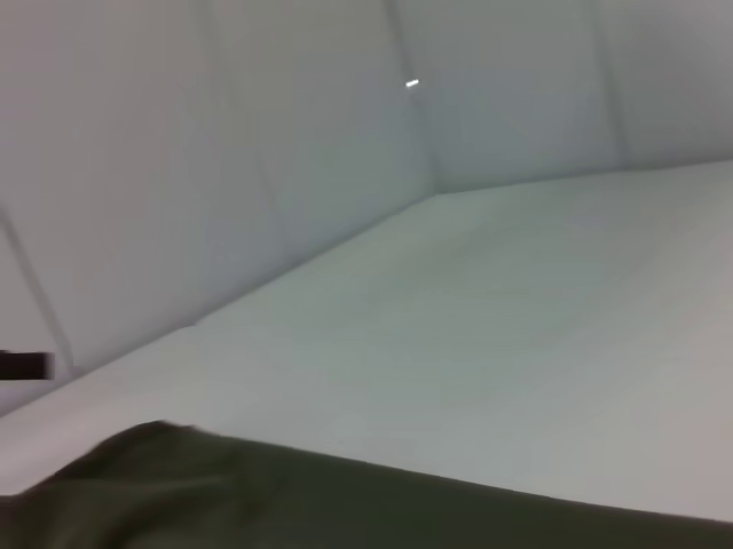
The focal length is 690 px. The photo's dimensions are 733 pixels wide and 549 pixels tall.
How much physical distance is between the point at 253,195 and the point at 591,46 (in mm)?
548

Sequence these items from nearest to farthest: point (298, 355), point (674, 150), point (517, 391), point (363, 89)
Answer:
point (517, 391), point (298, 355), point (674, 150), point (363, 89)

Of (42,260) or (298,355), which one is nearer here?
(298,355)

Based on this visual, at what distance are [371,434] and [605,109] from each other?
73.0 centimetres

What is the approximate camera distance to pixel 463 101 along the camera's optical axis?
4.027ft

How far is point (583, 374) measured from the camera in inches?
20.24

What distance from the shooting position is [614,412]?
1.492ft

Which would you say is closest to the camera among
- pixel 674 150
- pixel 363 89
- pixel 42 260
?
pixel 42 260

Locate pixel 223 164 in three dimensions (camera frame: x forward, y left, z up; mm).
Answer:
(1040, 223, 169)

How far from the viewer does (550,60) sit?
1075mm

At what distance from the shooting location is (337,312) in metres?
0.832

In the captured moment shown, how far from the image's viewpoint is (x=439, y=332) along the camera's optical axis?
0.678m

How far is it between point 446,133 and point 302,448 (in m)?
0.878

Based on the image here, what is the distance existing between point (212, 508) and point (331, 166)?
0.784 metres

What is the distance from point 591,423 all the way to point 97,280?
687 mm

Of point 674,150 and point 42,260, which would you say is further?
point 674,150

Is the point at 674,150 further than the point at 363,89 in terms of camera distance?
No

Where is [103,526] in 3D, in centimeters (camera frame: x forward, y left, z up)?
(49.6, 19.1, -17.7)

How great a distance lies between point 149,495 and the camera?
1.701ft

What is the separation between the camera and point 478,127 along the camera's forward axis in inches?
48.36

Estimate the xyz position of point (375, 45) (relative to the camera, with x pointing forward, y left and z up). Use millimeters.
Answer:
(1236, -4, 412)

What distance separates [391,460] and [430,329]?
0.746ft

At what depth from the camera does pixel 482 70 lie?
46.10 inches
